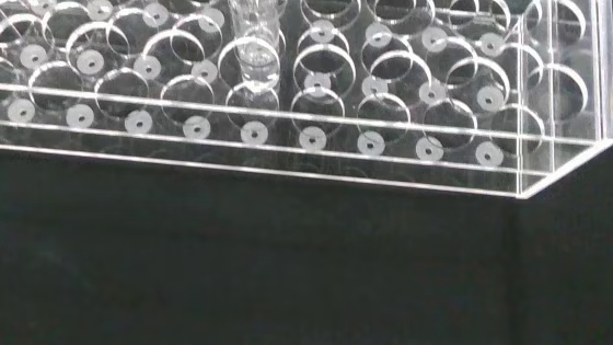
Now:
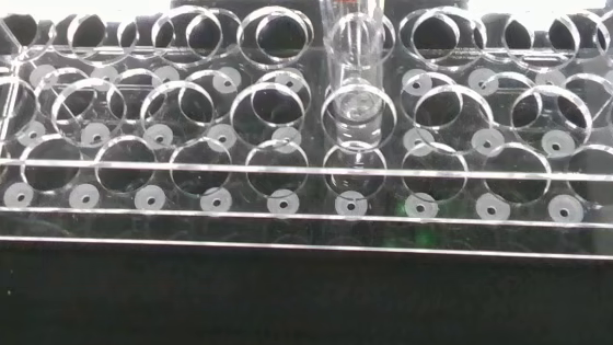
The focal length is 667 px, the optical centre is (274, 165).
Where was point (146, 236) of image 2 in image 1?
[77, 148]
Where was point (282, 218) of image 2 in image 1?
[192, 142]
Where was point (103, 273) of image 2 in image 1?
[37, 177]
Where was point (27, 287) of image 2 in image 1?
out of view
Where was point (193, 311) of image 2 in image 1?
[114, 214]
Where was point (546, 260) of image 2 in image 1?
[408, 188]
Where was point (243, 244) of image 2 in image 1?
[160, 161]
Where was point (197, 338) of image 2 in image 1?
[116, 236]
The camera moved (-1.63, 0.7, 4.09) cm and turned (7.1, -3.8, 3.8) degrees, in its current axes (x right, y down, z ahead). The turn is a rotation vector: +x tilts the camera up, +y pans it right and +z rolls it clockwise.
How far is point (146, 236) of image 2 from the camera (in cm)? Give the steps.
In image 1: (77, 148)
Lens distortion: small
With the camera's turn undone = (77, 148) rotated by (-7.1, 3.8, -3.8) degrees = (125, 242)
Disparity in x = 125 - 146 = -21 px
Pixels from centre = 125 - 274 = -149 px
Depth = (focal length · move right - pixels from centre · move ahead) / disparity = (667 · (-1.63) - (-149) · 4.09) / (-21) = (-1087.21 - (-609.41)) / (-21) = -477.8 / (-21) = 22.8 cm
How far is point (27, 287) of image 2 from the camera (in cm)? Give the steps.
In image 1: out of view, so can't triangulate
Depth by eye ≈ 23.3 cm
